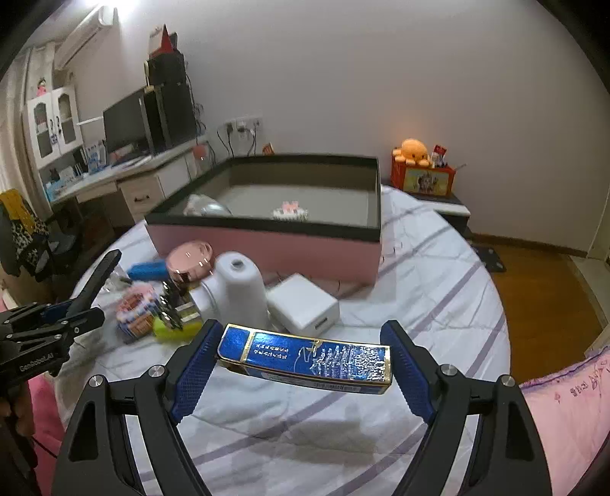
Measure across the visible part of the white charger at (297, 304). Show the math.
Physical size ~ 5.6 cm
Endpoints: (271, 287), (330, 327)
Size in pixels = sqrt((330 - 271)**2 + (327 - 287)**2) = 71 px
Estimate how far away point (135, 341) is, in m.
0.17
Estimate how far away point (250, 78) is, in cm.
97.1
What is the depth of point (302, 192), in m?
0.37
